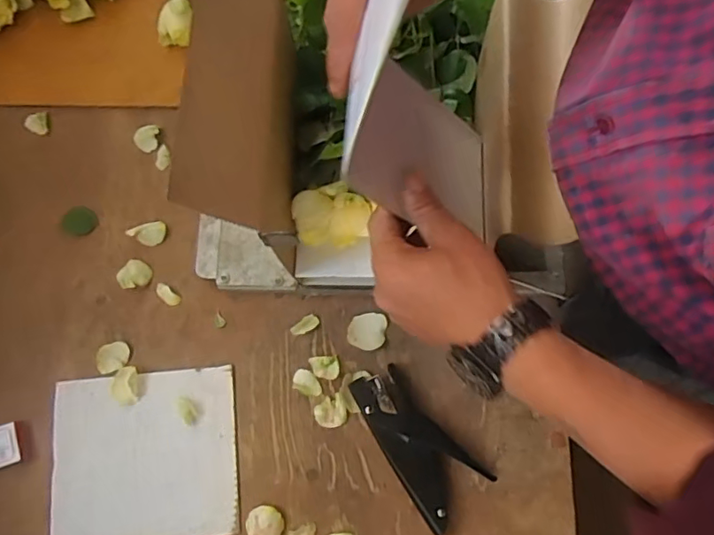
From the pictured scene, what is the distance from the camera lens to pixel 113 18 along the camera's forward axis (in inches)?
24.92

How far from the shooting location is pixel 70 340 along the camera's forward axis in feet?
1.796

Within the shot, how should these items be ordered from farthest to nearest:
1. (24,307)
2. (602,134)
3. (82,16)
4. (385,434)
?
(82,16), (24,307), (385,434), (602,134)

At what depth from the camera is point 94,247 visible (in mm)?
575

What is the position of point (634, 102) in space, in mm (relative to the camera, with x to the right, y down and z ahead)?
(138, -82, 276)

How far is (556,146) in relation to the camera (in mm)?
326

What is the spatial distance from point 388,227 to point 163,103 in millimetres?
371

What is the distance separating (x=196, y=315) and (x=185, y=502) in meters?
0.178

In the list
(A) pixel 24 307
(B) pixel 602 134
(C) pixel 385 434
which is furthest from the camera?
(A) pixel 24 307

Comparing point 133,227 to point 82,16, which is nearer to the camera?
point 133,227

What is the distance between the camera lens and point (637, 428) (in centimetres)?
28.7

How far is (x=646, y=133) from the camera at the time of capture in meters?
0.272

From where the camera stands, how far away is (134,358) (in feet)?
1.768

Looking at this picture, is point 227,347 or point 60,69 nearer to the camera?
point 227,347

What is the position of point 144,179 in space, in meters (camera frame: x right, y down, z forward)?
(-0.228, -0.094, 0.591)

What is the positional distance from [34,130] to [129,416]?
333mm

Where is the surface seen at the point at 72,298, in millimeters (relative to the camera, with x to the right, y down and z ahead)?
(-293, 32, 561)

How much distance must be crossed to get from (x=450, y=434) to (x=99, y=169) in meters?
0.461

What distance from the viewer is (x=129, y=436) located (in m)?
0.520

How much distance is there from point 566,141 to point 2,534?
0.584 m

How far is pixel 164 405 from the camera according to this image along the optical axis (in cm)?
53.0

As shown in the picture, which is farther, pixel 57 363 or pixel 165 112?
pixel 165 112

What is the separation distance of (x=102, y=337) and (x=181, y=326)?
0.263ft
